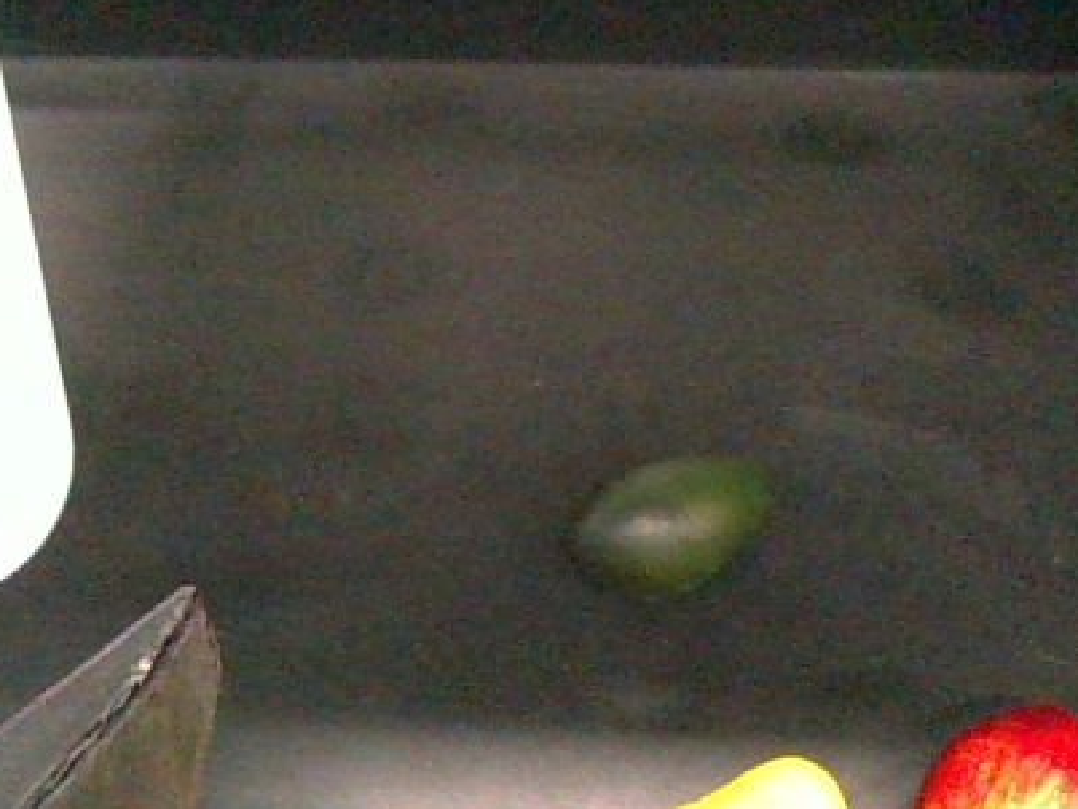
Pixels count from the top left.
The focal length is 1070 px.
Q: How wide must the gripper open to fit around the smooth dark green fruit at pixel (674, 523)?
A: 3.0 inches wide.
